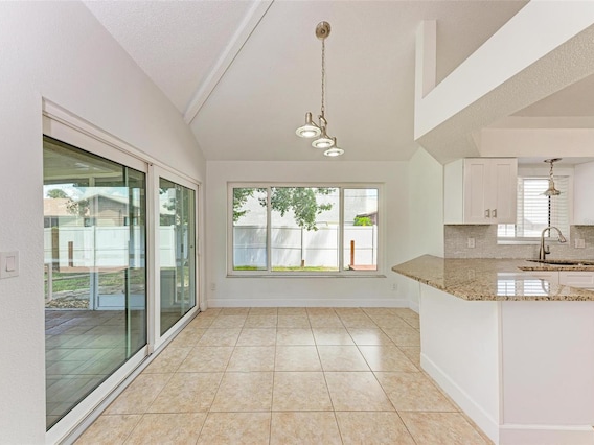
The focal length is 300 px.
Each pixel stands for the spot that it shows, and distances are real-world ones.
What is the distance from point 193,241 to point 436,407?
11.3 feet

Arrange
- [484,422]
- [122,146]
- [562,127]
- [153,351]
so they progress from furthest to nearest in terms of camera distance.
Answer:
[562,127]
[153,351]
[122,146]
[484,422]

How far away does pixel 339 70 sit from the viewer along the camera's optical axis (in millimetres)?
3209

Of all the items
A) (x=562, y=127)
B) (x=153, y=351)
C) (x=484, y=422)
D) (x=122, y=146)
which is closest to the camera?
(x=484, y=422)

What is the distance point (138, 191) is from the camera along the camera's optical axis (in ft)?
8.92

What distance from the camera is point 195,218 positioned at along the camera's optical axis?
4.34 m

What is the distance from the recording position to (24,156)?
1409 mm

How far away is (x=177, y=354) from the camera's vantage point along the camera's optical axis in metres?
3.00

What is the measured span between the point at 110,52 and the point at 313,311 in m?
3.89

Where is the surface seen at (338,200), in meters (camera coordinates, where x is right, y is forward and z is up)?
(0.67, 4.90, 0.37)

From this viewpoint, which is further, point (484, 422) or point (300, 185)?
point (300, 185)

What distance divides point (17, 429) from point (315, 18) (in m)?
3.47

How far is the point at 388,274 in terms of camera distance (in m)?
4.82

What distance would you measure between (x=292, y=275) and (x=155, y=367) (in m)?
2.48

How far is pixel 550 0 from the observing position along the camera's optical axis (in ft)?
4.74

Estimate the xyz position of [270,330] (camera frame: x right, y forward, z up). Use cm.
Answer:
(-34, 371, -136)

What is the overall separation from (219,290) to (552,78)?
4451 mm

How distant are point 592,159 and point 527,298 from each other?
2977 mm

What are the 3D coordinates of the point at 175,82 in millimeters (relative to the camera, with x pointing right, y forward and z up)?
(-1233, 2937, 1416)

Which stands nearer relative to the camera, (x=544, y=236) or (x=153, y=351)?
(x=153, y=351)

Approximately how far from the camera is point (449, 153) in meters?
3.24

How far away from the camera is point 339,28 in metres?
2.77
